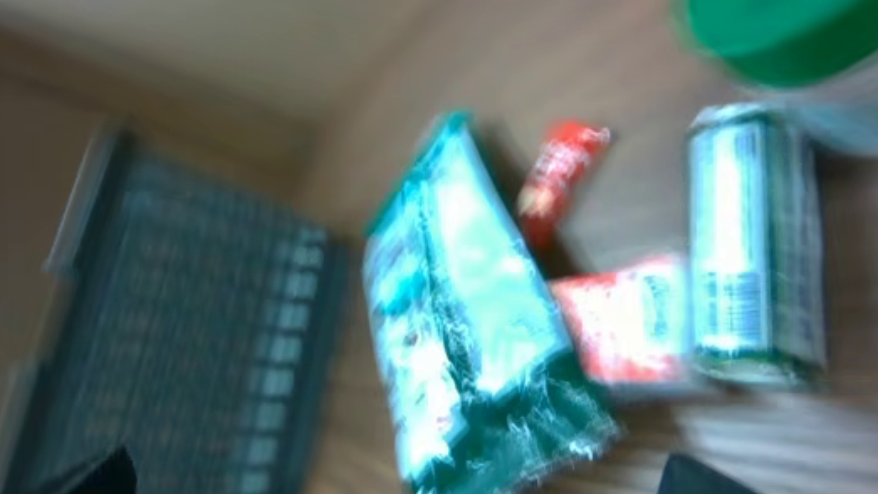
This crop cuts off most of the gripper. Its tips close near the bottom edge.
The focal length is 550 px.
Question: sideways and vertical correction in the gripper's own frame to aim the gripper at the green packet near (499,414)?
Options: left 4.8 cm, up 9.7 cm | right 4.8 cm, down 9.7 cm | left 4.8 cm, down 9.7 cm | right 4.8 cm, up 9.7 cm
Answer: right 4.8 cm, down 9.7 cm

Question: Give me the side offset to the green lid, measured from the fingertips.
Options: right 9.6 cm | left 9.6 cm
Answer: right 9.6 cm

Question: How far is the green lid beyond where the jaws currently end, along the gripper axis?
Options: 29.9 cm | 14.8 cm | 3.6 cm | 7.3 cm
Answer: 7.3 cm

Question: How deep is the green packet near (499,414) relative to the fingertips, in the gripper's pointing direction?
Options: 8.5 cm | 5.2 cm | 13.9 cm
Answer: 13.9 cm

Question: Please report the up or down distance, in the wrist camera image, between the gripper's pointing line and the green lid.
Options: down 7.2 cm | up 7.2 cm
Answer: up 7.2 cm

